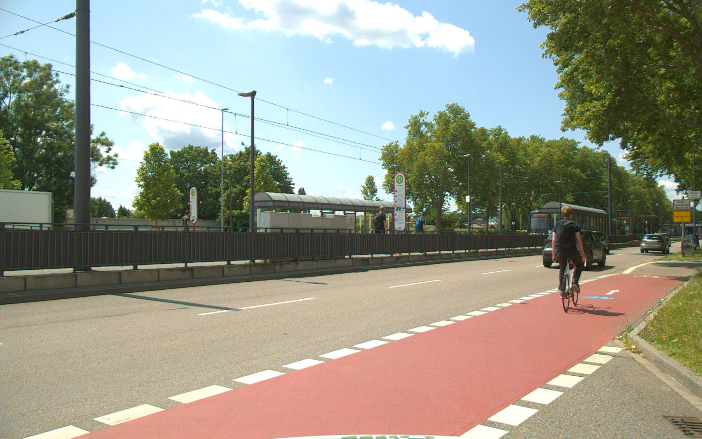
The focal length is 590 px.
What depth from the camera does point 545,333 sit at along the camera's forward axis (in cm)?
855

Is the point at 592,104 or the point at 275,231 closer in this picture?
the point at 275,231

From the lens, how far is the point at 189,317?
9.26 meters

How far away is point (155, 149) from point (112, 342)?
46.0m

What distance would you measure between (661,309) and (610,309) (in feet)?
3.19

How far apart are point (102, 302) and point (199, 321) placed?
3001mm

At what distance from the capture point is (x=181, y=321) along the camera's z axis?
29.5ft

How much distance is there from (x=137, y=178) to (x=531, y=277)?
4022 cm

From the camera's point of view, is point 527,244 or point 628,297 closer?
point 628,297

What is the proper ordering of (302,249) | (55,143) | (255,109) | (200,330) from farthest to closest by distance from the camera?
(55,143) → (302,249) → (255,109) → (200,330)

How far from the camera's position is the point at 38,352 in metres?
6.72

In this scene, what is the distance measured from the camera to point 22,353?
6.69 meters

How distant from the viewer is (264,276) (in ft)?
51.3

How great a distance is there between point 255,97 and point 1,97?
44.7 meters

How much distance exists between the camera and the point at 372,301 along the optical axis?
11.6 metres

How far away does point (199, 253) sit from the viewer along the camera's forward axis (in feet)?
47.9

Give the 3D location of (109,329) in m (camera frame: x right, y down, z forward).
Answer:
(-3.42, 1.49, 8.16)

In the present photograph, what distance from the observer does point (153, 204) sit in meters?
48.5

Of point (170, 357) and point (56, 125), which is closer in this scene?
point (170, 357)

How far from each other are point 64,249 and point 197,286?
3020 mm

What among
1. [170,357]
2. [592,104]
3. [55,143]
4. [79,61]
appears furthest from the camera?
[55,143]

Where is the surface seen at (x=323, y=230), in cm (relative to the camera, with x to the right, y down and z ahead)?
(-107, 45, 1916)

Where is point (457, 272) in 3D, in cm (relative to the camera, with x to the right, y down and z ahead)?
(333, 178, 1939)
